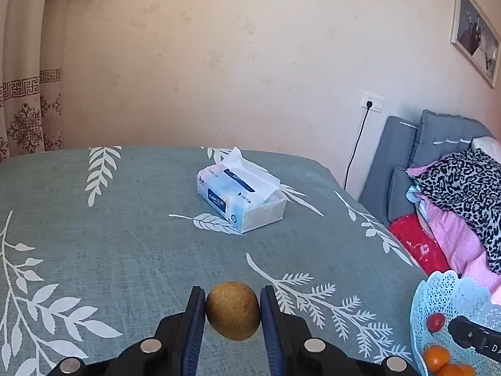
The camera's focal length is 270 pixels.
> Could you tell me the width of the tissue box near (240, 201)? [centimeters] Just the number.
14.1
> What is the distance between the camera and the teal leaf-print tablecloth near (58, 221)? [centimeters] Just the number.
34.4
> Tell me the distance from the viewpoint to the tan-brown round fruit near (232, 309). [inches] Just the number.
4.6
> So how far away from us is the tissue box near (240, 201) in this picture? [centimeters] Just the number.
39.0
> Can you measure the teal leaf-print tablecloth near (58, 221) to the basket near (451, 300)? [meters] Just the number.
0.611
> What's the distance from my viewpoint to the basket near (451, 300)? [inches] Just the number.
12.1
